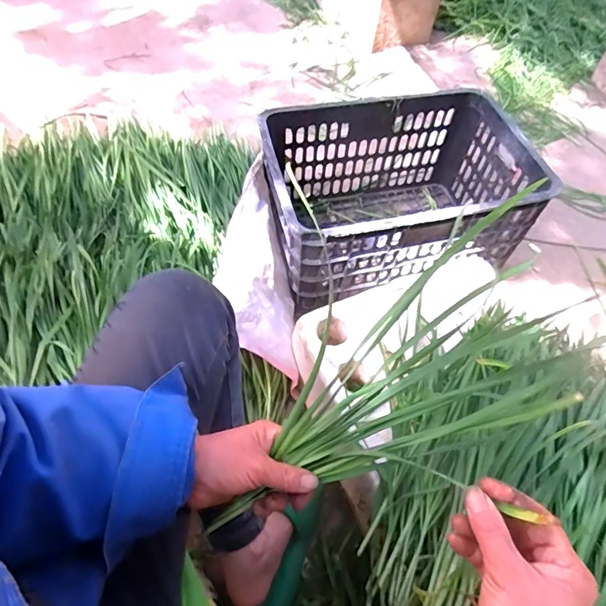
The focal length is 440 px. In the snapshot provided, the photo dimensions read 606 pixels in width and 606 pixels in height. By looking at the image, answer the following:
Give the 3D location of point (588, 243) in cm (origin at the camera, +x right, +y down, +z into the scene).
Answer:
(65.5, -13.8, 100.5)

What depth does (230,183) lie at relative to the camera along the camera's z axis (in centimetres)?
91.6

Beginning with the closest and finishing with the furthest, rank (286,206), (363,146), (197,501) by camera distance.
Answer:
(197,501), (286,206), (363,146)

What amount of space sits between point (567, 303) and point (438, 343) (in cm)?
70.9

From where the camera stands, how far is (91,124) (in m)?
0.885

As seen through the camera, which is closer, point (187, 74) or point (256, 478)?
point (256, 478)

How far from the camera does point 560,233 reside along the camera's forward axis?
1.014 m

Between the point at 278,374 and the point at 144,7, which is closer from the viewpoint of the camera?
the point at 278,374

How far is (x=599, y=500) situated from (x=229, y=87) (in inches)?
52.31

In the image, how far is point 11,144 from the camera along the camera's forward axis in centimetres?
84.9

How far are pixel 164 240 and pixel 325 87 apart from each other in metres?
0.859

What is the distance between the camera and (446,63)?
1.428 m

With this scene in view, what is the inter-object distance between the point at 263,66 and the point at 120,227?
0.856 meters

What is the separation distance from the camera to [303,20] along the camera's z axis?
1.540 m

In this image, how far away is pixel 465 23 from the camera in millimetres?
1525

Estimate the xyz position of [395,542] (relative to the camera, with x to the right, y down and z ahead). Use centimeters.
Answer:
(10.4, 27.0, 49.4)

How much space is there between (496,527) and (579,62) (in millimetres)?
1658

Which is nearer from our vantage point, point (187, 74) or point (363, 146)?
point (363, 146)

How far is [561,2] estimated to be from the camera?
4.898 feet

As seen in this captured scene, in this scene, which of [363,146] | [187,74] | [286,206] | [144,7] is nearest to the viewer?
[286,206]

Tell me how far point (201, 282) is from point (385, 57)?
1283mm

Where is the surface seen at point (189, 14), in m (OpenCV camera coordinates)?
(-0.420, -1.068, 1.622)

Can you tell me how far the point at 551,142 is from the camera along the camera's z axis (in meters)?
1.227
